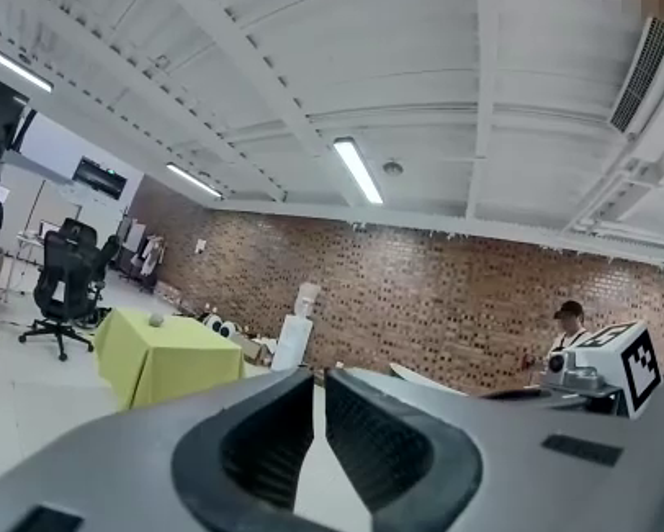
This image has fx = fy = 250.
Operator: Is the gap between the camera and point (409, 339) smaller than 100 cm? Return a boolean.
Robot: false
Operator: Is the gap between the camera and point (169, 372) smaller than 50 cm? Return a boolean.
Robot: false
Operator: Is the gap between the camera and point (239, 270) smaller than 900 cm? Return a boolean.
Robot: true
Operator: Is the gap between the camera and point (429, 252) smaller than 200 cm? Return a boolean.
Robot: false
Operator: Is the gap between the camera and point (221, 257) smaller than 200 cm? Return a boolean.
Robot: false
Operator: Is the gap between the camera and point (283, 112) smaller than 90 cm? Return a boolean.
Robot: false
